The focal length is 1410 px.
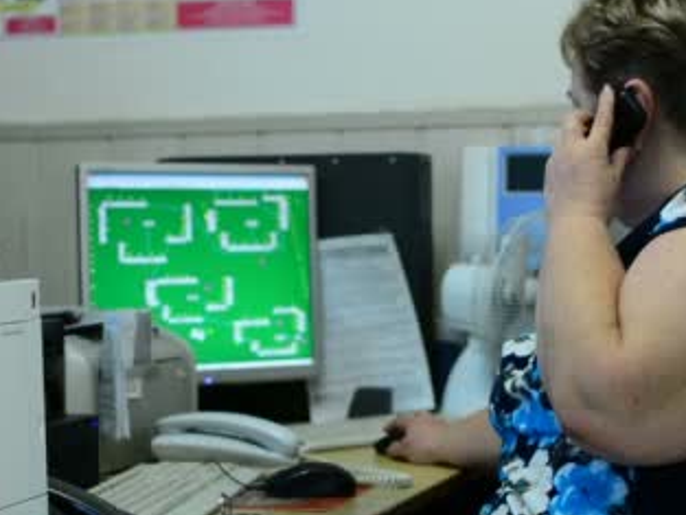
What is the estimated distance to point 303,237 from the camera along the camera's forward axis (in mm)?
2410

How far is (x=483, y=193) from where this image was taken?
2.44 meters

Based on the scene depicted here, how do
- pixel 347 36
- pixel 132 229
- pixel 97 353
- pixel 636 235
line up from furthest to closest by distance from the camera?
1. pixel 347 36
2. pixel 132 229
3. pixel 97 353
4. pixel 636 235

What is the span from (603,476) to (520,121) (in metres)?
1.23

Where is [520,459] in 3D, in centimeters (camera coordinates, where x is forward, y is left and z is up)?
(150, -19, -22)

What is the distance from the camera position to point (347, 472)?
174cm

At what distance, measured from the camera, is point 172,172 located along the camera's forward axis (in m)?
2.28

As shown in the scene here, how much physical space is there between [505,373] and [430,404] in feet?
2.76

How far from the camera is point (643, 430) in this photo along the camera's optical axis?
1244 millimetres

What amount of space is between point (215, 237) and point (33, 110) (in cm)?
71

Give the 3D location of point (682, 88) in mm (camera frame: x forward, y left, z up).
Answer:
(1434, -348, 173)

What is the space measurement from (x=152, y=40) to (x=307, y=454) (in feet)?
3.40

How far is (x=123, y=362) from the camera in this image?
1.87m

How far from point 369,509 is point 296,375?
0.76 metres

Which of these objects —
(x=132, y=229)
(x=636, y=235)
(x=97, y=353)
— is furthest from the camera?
(x=132, y=229)

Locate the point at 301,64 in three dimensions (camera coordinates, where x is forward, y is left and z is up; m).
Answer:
(2.66, 0.08, 0.36)

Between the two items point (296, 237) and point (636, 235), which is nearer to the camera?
point (636, 235)

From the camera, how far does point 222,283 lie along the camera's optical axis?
2318mm

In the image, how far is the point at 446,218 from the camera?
2.58m

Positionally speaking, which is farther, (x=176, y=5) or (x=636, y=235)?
(x=176, y=5)

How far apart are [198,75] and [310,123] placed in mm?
260

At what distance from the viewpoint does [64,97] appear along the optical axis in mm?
2813

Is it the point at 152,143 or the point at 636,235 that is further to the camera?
the point at 152,143
